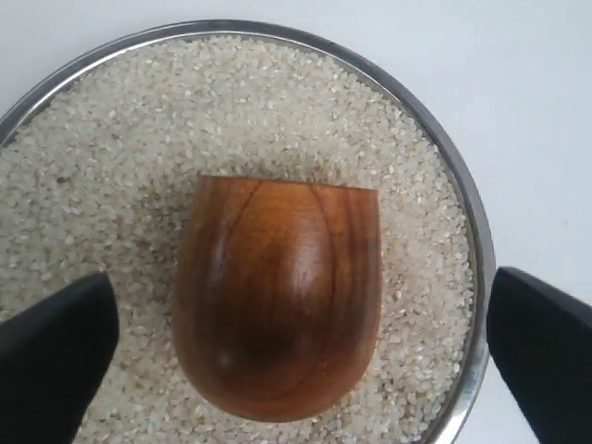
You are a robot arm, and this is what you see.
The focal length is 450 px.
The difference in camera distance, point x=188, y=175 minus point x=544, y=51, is -3.4 in.
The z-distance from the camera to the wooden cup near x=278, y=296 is 5.1 in.
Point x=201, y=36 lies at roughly 8.7 in from the camera.
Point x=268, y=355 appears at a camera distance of 5.1 in.
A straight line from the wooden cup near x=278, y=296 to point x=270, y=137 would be 3.7 in long.
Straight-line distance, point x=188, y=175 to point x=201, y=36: 2.9 in.
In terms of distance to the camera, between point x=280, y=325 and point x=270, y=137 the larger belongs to point x=270, y=137.
